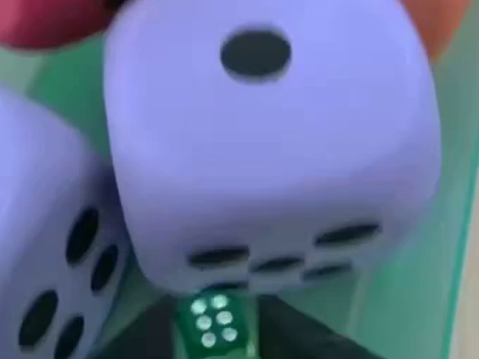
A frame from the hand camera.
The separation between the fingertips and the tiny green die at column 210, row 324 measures 6 millimeters.
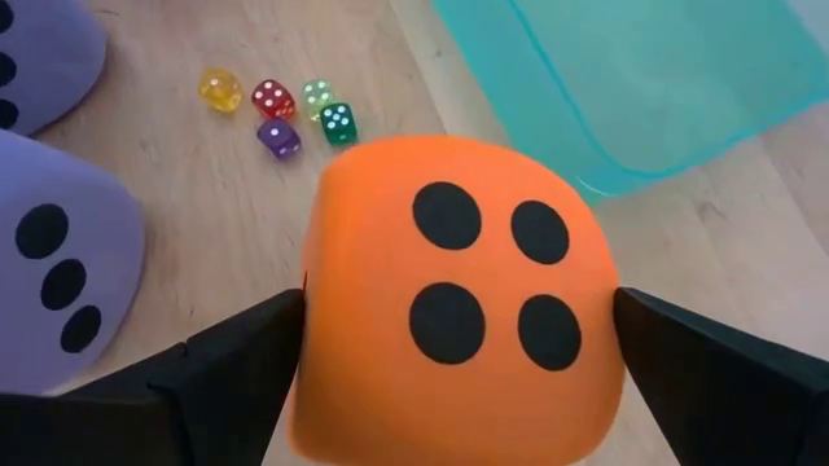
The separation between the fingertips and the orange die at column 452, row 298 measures 22 millimeters.
